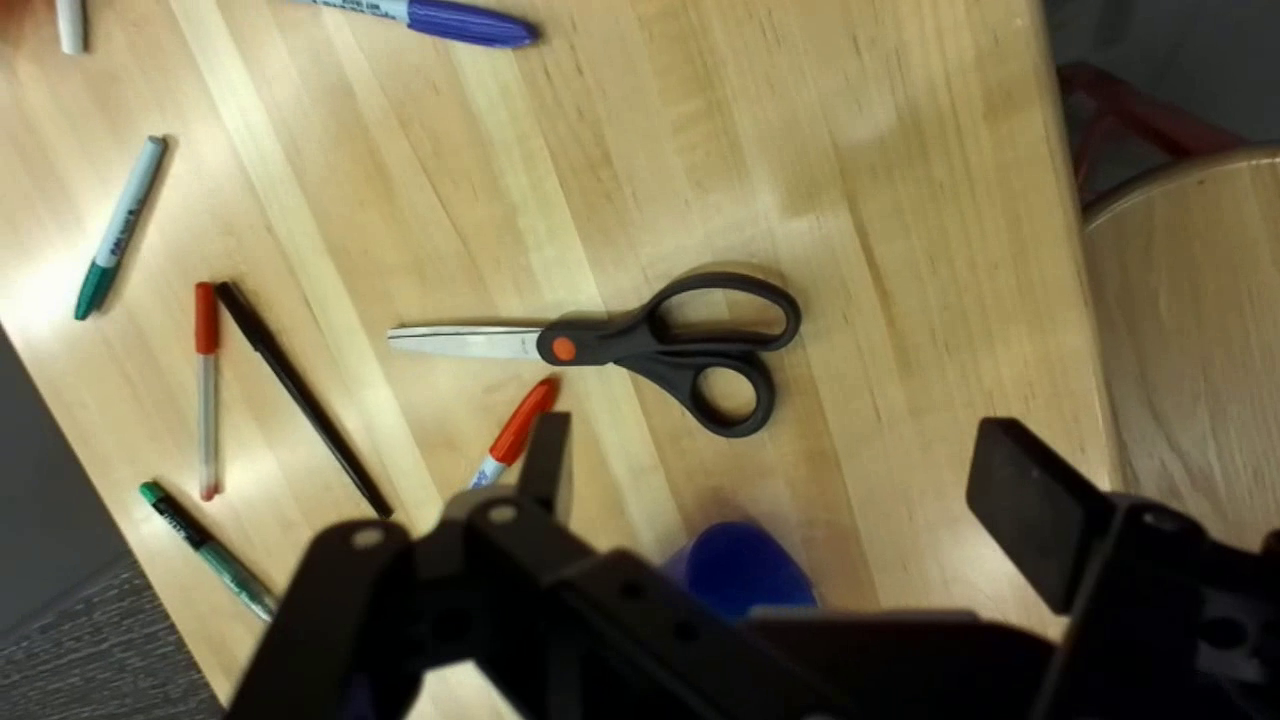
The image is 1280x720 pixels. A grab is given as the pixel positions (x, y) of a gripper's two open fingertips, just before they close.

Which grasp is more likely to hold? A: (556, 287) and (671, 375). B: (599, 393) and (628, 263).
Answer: B

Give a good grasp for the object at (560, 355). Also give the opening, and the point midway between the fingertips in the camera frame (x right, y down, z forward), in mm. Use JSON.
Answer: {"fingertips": [[568, 380], [574, 290]], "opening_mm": 42, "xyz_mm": [-31, -10, 319]}

